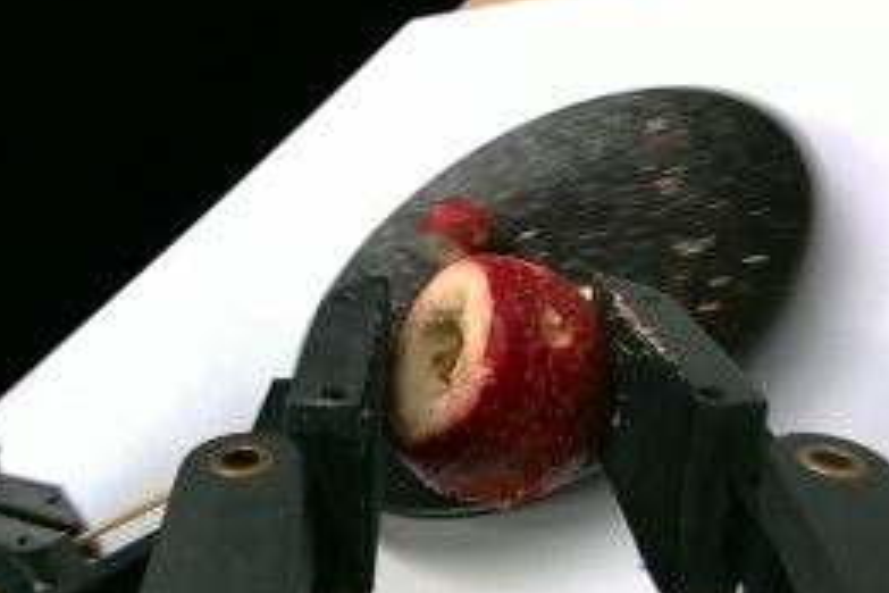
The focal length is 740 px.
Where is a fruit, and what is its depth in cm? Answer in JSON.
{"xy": [502, 356], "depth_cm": 8.3}
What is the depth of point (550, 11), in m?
0.515
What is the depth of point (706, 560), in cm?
7.3
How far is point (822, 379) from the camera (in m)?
0.202
